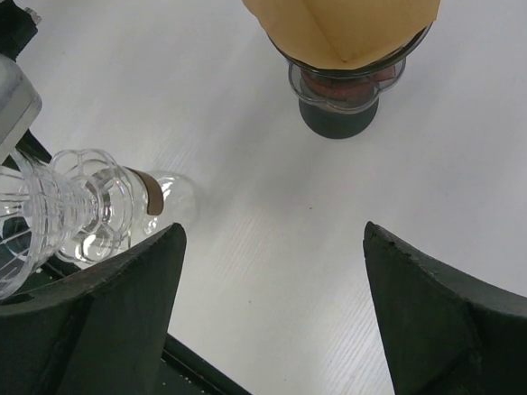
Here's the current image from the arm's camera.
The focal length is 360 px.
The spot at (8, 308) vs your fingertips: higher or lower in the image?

Lower

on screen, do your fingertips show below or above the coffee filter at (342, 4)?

Below

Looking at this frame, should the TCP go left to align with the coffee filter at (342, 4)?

No

